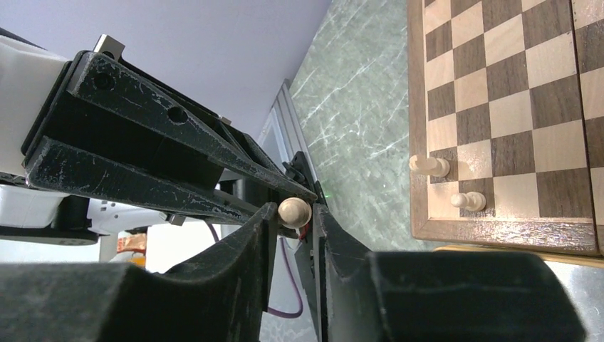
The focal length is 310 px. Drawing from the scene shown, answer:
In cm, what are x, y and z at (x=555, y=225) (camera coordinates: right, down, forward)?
(16.1, 3.6, 19.8)

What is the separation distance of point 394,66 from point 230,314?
0.380 meters

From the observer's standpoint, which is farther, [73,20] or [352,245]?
[73,20]

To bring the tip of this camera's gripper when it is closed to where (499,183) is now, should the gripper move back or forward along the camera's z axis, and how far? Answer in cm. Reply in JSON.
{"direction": "forward", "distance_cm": 8.3}

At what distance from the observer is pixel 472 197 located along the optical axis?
0.787ft

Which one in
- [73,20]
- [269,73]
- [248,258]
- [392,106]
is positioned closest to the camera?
[248,258]

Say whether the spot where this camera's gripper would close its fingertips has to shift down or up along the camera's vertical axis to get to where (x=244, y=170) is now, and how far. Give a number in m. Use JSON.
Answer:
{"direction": "up", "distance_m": 0.018}

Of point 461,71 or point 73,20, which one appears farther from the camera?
point 73,20

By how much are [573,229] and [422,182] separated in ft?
0.402

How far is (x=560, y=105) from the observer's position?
0.203 metres

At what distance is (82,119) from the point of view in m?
0.140

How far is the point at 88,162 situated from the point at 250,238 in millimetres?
95

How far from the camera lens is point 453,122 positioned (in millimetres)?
274

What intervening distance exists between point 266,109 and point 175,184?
1.955 feet

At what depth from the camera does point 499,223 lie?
0.229 meters

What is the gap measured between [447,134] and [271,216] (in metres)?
0.216

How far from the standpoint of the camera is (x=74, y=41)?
0.510 metres

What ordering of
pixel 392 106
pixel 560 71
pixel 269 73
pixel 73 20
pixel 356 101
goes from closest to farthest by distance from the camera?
pixel 560 71 < pixel 392 106 < pixel 356 101 < pixel 73 20 < pixel 269 73

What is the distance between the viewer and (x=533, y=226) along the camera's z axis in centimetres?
20.9

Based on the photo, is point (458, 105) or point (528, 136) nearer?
point (528, 136)

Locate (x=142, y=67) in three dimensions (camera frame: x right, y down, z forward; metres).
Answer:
(-0.310, -0.192, 0.576)

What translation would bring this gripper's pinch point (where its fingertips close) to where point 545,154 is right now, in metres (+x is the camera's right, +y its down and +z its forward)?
(0.167, -0.029, 0.058)

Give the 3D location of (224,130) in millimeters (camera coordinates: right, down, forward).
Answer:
(-50, -24, 188)

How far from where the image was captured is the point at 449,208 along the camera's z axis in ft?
0.880

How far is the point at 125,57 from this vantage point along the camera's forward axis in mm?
552

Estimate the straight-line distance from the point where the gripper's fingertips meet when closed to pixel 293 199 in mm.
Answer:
6

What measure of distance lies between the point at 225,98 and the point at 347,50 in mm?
313
